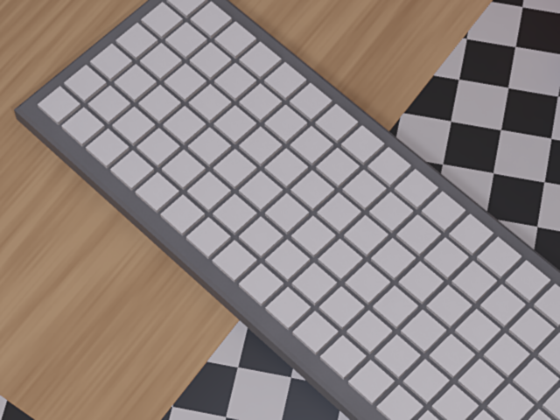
depth of point column 129, row 38
Answer in inches. Number only.
37.3
What is the direct line distance between point column 129, row 299 and point column 454, row 146? Answer in inches. Number only.
7.6
How far off is point column 465, row 99 from whoever took this picture? Answer in inches. Number only.
37.3
What depth would a depth sensor at the camera report for point column 396, row 401? Answer in inches. Number only.
33.4
From the camera, how far is point column 129, row 299? Answer in inches. Number only.
35.2
I want to know how far point column 454, row 146 is from the camera. Answer in inches. Number only.
36.8
